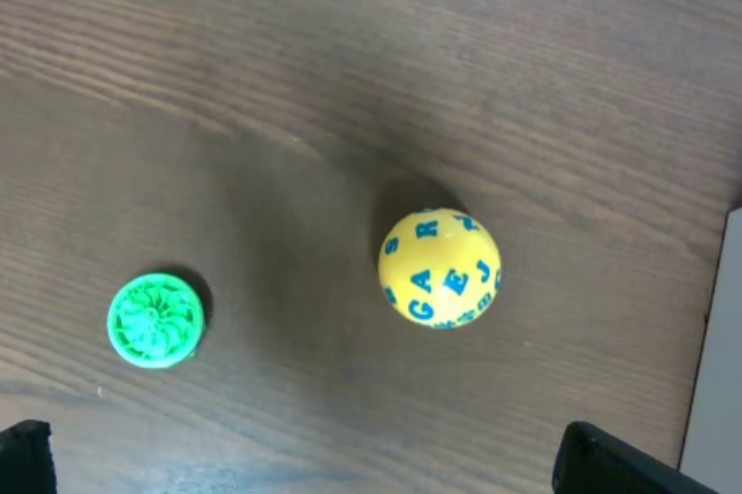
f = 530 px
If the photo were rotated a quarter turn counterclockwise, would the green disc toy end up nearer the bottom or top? bottom
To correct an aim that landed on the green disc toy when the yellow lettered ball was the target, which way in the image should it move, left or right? right
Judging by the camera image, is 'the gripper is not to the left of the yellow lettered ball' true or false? false
